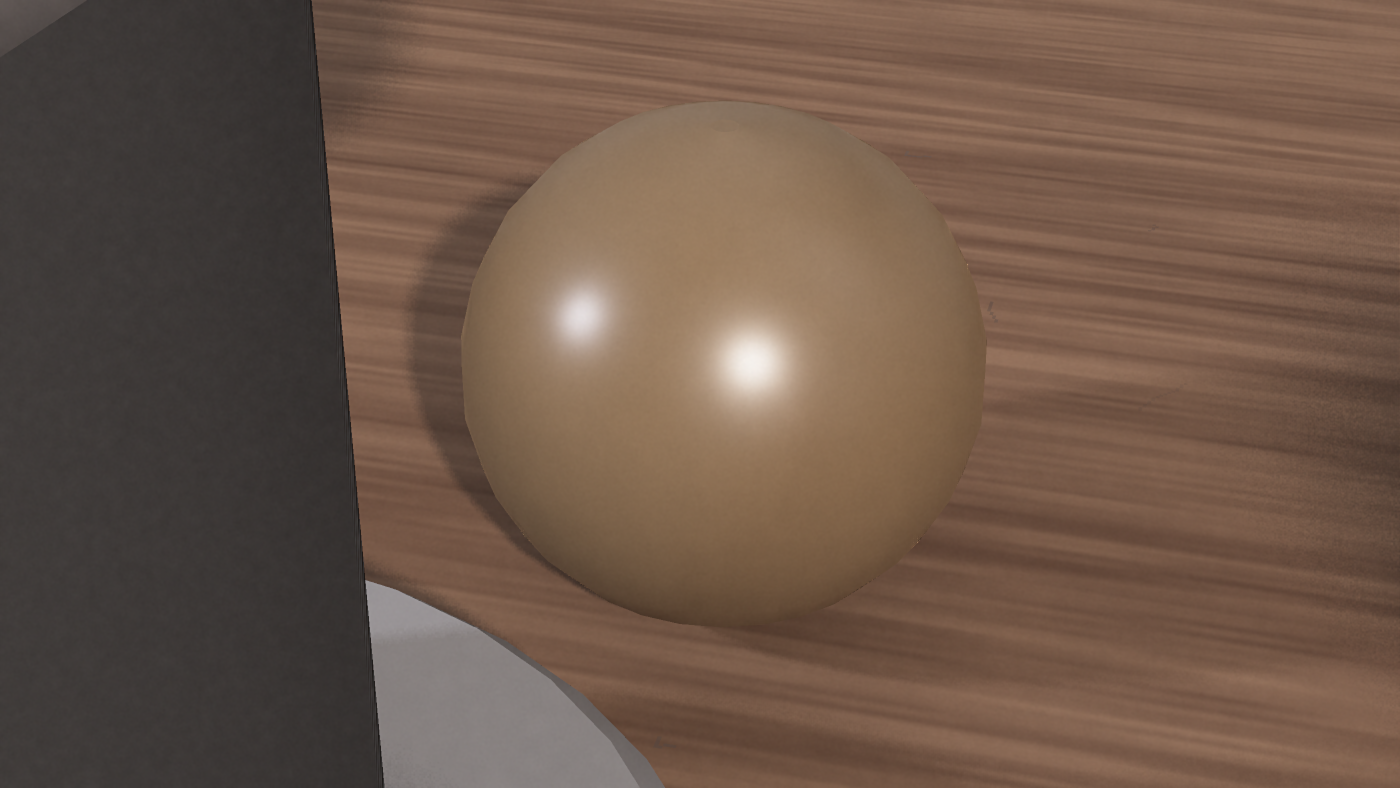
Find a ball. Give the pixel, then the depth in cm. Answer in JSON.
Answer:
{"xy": [723, 363], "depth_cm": 26.8}

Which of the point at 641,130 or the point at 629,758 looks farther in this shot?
the point at 641,130

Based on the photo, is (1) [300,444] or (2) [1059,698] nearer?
(1) [300,444]

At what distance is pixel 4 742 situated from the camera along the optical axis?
0.150 meters

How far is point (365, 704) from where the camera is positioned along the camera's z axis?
187 millimetres

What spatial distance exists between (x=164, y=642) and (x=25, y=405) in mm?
23

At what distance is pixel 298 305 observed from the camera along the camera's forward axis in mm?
163

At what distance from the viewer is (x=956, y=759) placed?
0.287 metres

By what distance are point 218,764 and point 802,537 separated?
12.1cm

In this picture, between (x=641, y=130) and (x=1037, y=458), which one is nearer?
(x=641, y=130)

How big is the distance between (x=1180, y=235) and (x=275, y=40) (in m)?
0.271

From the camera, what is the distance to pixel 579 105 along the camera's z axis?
0.446 m

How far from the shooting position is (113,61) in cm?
13.7

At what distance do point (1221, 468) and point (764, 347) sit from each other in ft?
0.332

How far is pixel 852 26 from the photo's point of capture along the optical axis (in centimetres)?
47.8

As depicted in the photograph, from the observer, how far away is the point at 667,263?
10.66 inches

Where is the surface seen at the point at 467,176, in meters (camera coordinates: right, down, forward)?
(-0.041, -0.039, 0.421)

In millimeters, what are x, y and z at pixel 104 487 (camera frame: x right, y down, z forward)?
(-37, 6, 148)
